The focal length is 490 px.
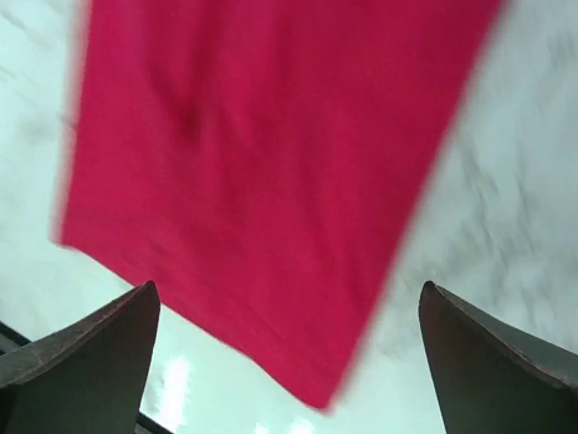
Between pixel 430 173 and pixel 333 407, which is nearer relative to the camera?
pixel 430 173

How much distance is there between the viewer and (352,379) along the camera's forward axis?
0.241m

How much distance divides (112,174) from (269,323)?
0.135 m

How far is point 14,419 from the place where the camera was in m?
0.073

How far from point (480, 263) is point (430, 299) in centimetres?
8.0

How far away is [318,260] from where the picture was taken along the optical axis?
23.7 centimetres

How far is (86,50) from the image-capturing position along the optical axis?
0.304m

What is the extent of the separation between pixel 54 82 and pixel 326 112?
0.204 m

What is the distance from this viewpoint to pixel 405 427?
9.02 inches

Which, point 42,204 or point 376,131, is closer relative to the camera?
point 376,131

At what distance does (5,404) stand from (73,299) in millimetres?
288

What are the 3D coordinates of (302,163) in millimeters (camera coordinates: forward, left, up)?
(237, -7, 26)

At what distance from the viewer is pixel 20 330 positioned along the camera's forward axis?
370 mm

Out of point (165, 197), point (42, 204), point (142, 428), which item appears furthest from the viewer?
point (42, 204)

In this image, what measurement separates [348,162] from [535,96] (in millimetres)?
81

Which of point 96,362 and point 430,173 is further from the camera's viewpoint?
point 430,173

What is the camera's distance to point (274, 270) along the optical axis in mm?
250

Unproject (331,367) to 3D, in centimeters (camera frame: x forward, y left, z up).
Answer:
(24.2, -2.1, -7.6)

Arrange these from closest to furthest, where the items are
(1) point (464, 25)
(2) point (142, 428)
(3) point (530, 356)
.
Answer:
(3) point (530, 356), (1) point (464, 25), (2) point (142, 428)

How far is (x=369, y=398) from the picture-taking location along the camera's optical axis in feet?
0.778

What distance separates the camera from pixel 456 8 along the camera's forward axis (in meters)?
0.198

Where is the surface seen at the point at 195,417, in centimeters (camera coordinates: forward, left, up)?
(29.3, 5.7, -12.2)

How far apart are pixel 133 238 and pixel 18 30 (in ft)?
0.574
